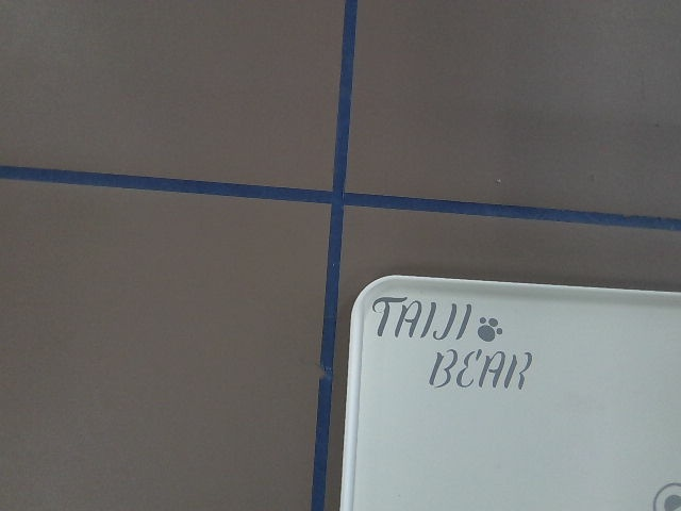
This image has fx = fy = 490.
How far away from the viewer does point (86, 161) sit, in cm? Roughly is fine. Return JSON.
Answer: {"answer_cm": 37}
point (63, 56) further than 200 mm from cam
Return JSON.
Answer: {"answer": true}
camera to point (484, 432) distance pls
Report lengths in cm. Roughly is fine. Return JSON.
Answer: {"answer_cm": 39}
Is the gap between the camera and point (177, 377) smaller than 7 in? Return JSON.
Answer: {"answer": false}
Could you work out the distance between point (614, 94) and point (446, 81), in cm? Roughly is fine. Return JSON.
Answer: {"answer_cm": 14}
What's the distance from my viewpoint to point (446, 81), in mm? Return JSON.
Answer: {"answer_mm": 396}
